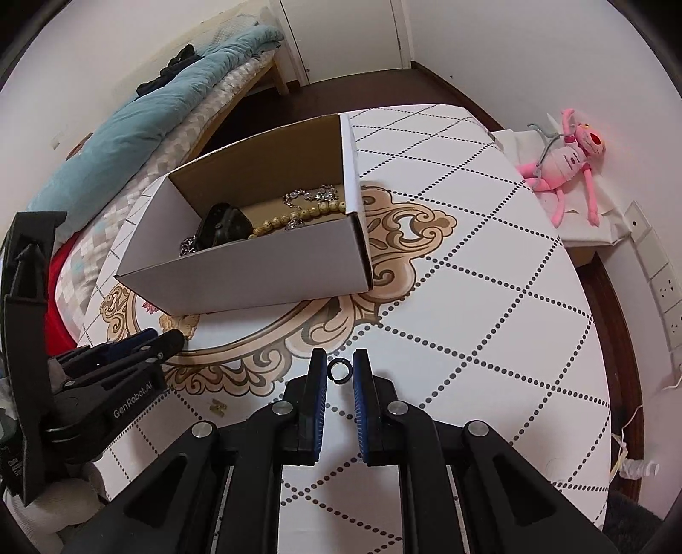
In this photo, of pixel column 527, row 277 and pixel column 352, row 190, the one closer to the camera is pixel column 352, row 190.
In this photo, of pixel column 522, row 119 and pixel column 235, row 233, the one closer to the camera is pixel column 235, row 233.
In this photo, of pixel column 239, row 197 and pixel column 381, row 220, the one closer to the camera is pixel column 381, row 220.
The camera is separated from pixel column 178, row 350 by 175 mm.
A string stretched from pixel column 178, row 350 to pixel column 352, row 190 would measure 172 mm.
